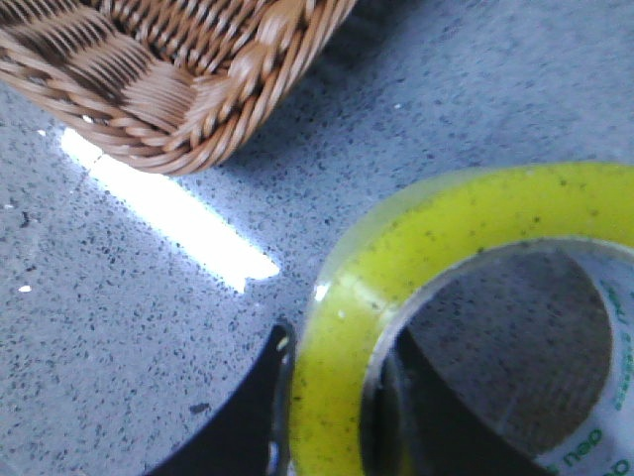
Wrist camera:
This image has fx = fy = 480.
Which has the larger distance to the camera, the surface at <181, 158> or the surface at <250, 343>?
That would be the surface at <250, 343>.
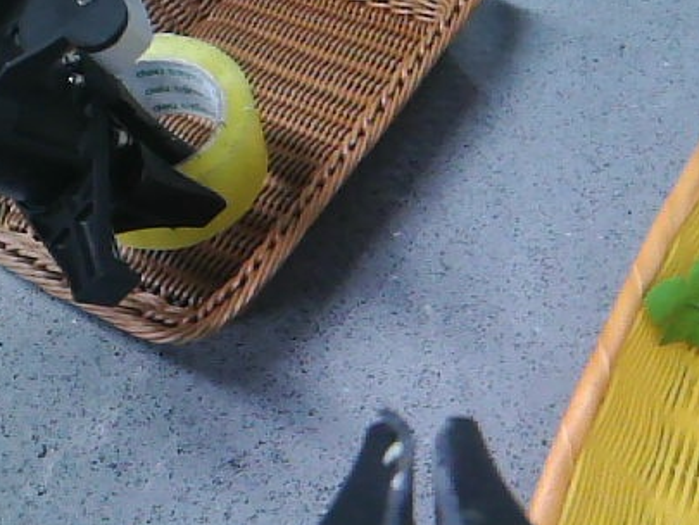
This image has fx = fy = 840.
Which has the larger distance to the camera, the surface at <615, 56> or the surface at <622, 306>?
That would be the surface at <615, 56>.
